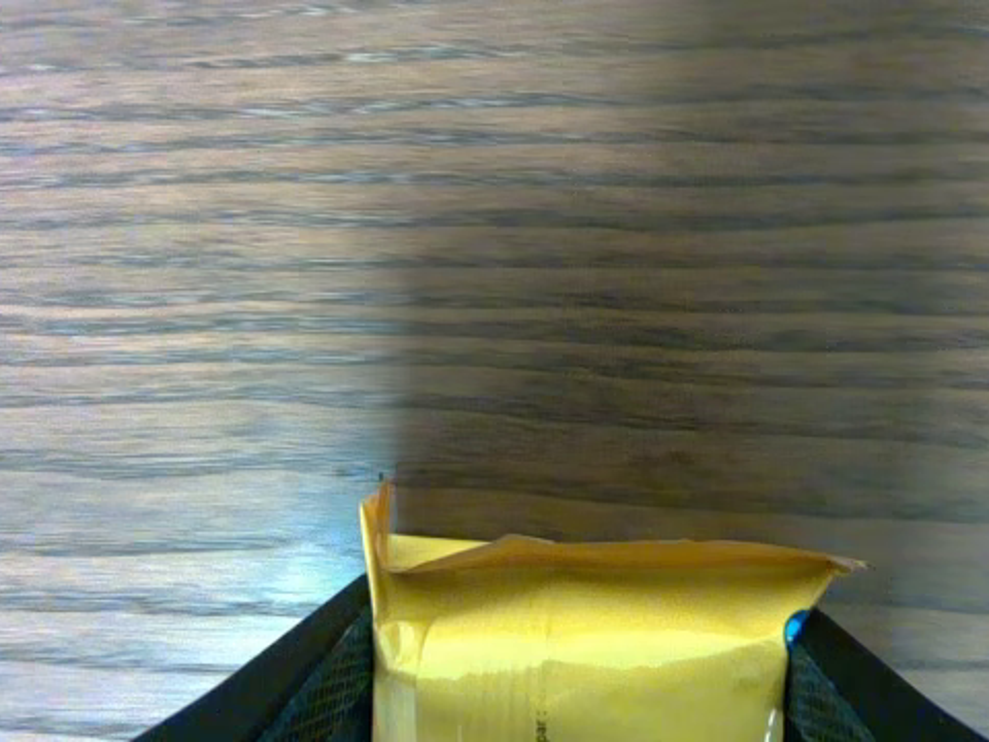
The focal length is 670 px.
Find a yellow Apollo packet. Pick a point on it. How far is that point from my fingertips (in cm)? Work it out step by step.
Where the fingertips would meet: pixel (560, 608), depth ≈ 9.5 cm
Yellow Apollo packet: pixel (555, 642), depth ≈ 7.7 cm
Forward = object depth - fingertip depth = 7.7 - 9.5 = -1.8 cm
Right of the fingertips ≈ 0.0 cm
Down from the fingertips ≈ -0.3 cm
Total distance = √(forward² + right² + down²) = √((-1.8)² + 0.0² + (-0.3)²) = 1.8 cm
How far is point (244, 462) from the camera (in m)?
0.100
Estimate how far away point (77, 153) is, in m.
0.098
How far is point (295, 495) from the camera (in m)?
0.100
